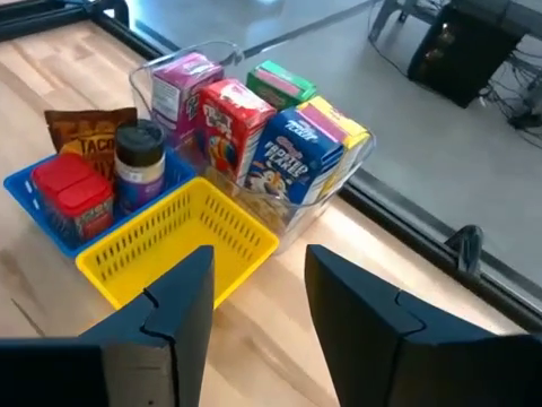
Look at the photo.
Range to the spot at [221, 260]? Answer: About 1.3 feet.
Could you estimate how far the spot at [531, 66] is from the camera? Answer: About 9.2 feet.
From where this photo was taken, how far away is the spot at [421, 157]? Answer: About 7.0 feet.
